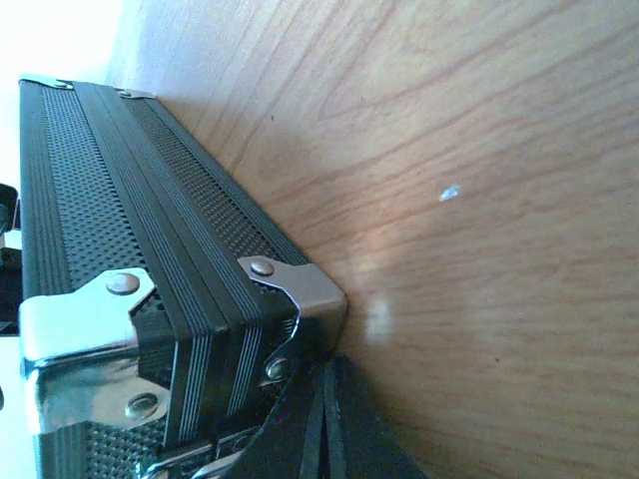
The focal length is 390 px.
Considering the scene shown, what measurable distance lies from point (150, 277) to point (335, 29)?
71 mm

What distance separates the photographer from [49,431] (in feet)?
0.20

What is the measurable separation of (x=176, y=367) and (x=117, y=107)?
14.6 centimetres

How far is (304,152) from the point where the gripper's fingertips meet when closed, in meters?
0.06

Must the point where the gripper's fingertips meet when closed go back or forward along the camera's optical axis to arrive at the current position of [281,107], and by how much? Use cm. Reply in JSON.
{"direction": "forward", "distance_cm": 1.9}

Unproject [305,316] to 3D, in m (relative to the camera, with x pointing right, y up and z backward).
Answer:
(-0.003, -0.016, -0.083)

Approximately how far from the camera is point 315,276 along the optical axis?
0.09m

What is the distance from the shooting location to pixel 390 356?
8.4 centimetres

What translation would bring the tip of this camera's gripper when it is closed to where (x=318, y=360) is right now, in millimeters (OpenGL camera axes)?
(-2, 5, 3)

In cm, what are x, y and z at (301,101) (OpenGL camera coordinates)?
(-0.5, 3.7, -10.6)

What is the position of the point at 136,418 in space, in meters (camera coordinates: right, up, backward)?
(-0.034, -0.033, -0.071)

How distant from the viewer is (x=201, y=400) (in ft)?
0.26

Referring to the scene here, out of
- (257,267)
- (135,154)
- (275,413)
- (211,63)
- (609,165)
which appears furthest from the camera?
(211,63)

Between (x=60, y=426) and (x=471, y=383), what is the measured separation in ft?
0.23

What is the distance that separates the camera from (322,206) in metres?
0.10

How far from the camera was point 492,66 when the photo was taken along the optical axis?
0.06 m

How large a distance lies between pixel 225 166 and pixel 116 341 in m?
0.10

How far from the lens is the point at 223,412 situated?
0.275ft

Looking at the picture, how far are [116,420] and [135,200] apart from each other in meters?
0.06

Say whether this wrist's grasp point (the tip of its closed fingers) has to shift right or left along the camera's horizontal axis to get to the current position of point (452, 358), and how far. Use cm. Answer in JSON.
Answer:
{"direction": "right", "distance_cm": 2.3}

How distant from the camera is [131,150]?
135 mm

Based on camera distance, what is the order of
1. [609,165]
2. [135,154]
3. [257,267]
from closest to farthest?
[609,165] → [257,267] → [135,154]

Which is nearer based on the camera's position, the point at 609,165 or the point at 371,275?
the point at 609,165

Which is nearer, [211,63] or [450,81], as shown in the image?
[450,81]

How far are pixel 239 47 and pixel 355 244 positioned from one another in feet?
0.29

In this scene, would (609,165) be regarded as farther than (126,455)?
No

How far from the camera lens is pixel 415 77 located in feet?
0.24
